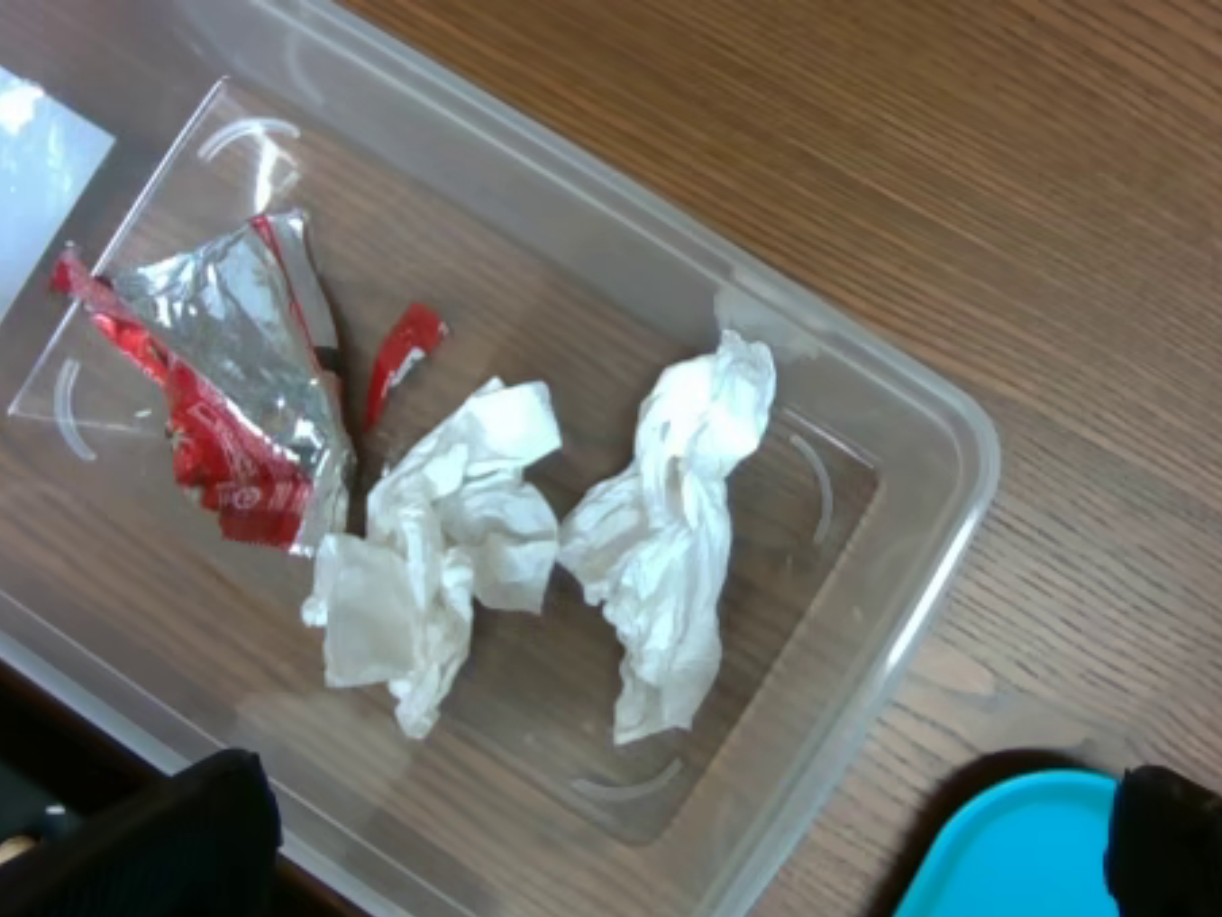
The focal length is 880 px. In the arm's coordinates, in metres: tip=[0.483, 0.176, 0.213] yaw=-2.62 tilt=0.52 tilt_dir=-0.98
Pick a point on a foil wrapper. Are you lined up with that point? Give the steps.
Foil wrapper: pixel (214, 315)
Where the gripper would land: (714, 634)
Gap right in the image: about -0.178 m
Gap up in the image: about 0.107 m
Image right, in the arm's axes = (cos(yaw), sin(yaw)) = (cos(-2.62), sin(-2.62)) = (-0.867, -0.498)
Image up, in the arm's axes = (-sin(yaw), cos(yaw)) = (0.498, -0.867)
Move = gap right * image right + gap up * image up = -0.178 * (-0.867, -0.498) + 0.107 * (0.498, -0.867) = (0.208, -0.004) m
Goal = tip + move = (0.483, 0.176) + (0.208, -0.004) = (0.691, 0.172) m
Length of the move = sqrt(0.208^2 + (-0.004)^2) = 0.208 m
Lined up (within 0.02 m)? 0.208 >= 0.02, so no
